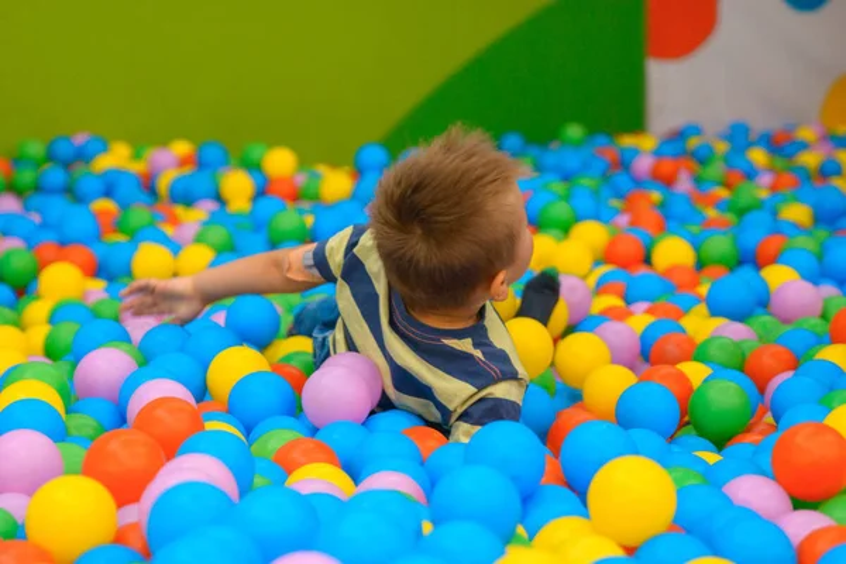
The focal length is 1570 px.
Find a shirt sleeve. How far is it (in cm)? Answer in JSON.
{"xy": [489, 408], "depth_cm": 154.0}
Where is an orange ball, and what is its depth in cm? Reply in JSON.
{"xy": [124, 463], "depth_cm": 134.7}
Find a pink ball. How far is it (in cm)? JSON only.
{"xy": [759, 495], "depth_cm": 137.9}
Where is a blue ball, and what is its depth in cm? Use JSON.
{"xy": [477, 499], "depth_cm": 125.5}
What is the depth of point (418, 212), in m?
1.481
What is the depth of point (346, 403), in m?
1.550
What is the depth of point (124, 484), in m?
1.344
